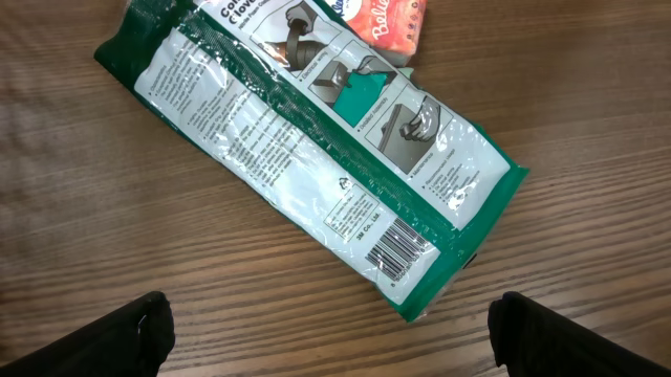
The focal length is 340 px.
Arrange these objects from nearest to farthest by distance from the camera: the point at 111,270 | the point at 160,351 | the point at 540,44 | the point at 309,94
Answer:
the point at 160,351 → the point at 309,94 → the point at 111,270 → the point at 540,44

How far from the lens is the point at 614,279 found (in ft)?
0.958

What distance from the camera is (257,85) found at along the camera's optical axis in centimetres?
21.4

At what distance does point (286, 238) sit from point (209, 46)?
14.0cm

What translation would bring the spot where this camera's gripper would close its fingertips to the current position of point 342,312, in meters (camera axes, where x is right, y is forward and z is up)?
(0.005, 0.162, -0.059)

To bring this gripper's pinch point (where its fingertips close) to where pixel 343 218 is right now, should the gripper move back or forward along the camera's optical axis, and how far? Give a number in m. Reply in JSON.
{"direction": "forward", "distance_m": 0.132}

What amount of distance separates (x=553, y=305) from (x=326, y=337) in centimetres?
19.1

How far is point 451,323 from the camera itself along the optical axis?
26.9 cm

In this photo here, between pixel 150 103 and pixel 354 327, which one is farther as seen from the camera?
pixel 354 327

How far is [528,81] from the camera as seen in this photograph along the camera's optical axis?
0.953 feet

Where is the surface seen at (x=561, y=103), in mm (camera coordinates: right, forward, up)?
(196, 294, 75)

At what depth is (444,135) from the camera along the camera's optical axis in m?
0.226

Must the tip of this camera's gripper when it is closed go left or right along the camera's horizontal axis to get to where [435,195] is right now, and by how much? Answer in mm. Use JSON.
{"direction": "right", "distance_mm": 68}

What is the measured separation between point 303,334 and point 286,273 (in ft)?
0.154

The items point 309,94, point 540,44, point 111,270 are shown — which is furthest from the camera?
point 540,44

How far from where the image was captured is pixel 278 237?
25.4 cm

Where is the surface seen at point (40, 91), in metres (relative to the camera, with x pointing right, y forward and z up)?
(-0.208, 0.237, 0.069)

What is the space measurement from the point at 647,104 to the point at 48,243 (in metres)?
0.500

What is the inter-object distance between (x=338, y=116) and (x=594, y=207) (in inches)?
9.61

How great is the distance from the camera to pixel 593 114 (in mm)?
298

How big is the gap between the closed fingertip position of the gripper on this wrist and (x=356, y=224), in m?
0.134

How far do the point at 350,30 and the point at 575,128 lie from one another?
21.5 cm

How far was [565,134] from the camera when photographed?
11.52 inches

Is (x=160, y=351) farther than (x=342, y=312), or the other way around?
(x=342, y=312)

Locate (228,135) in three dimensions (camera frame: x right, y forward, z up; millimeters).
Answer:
(-71, 221, 35)

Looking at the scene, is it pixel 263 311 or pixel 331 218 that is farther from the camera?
pixel 263 311

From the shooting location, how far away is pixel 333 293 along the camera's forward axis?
25.7cm
